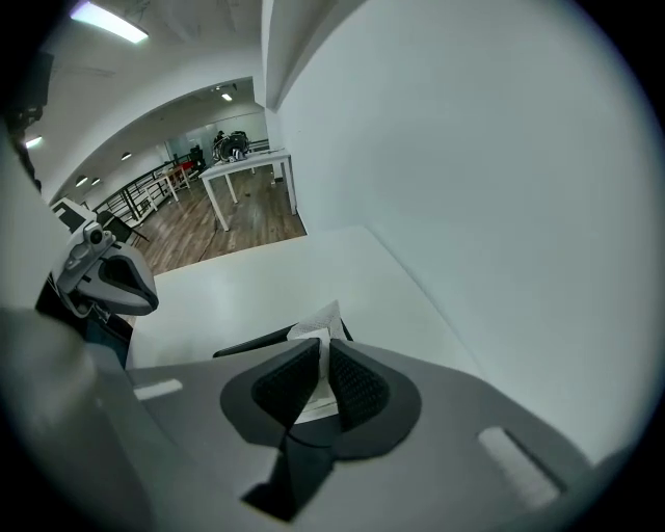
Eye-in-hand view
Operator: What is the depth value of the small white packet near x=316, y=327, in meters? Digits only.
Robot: 0.122
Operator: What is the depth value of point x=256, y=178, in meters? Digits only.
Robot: 3.275
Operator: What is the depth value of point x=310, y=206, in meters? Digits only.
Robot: 1.114
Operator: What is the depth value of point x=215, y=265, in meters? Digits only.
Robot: 0.314
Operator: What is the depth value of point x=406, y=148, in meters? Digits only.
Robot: 0.218
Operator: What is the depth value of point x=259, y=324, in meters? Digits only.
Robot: 0.227
